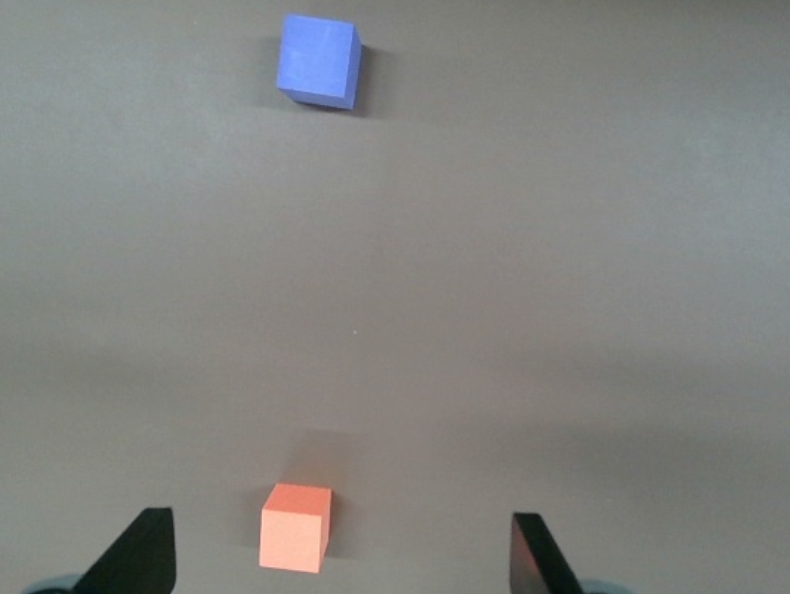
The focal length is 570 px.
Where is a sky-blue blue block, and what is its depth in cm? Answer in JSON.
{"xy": [320, 49], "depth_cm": 47.8}
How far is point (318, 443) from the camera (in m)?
0.611
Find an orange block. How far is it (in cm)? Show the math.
Pixel: (295, 519)
Opposite edges: (290, 568), (299, 486)
Span in the image = sqrt((299 - 290)^2 + (568 - 486)^2) = 82 px
Real span ≈ 8.1 cm
Depth = focal length * real span / span in the image = 570 * 8.1 / 82 = 56.3 cm
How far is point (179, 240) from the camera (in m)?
0.580
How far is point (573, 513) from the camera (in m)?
0.608
